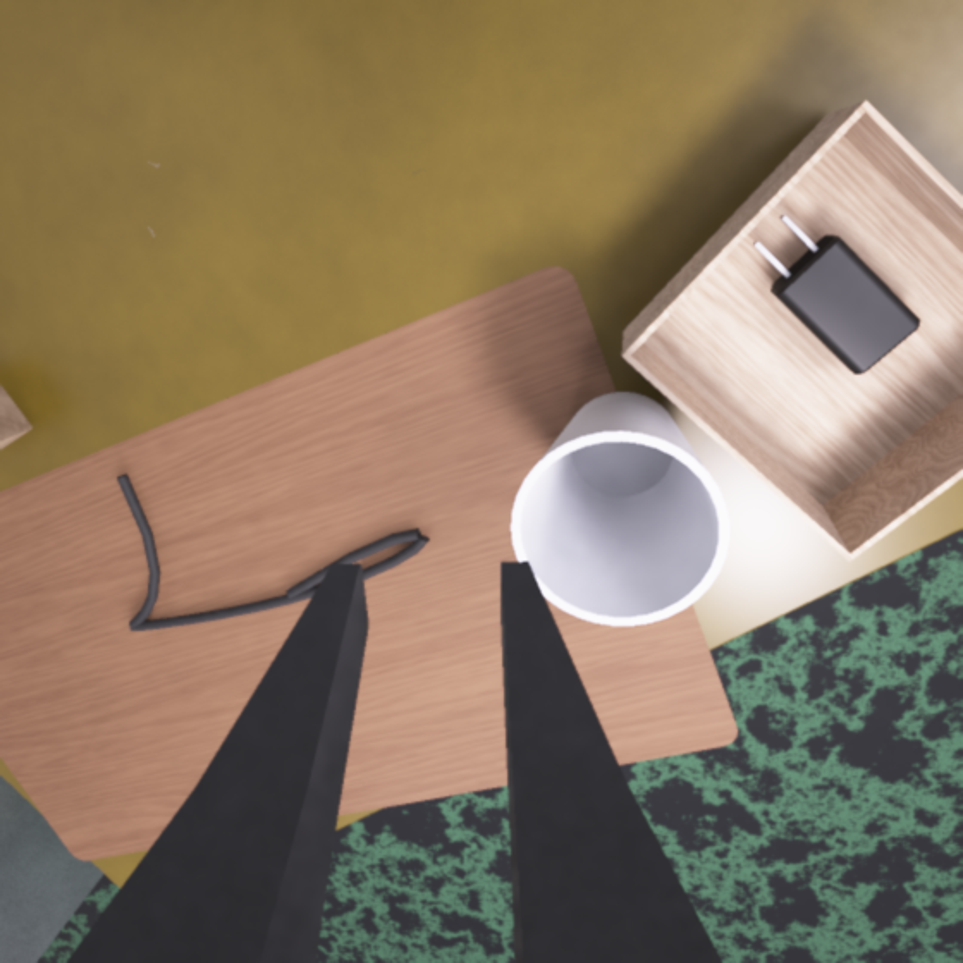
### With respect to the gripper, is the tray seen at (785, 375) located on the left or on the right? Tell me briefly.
For the tray seen at (785, 375), it's right.

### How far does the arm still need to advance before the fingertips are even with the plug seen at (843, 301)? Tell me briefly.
15.3 cm more.

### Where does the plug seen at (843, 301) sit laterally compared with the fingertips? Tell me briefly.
14.6 cm to the right, more or less.

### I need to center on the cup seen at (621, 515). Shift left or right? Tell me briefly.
For the cup seen at (621, 515), it's right.

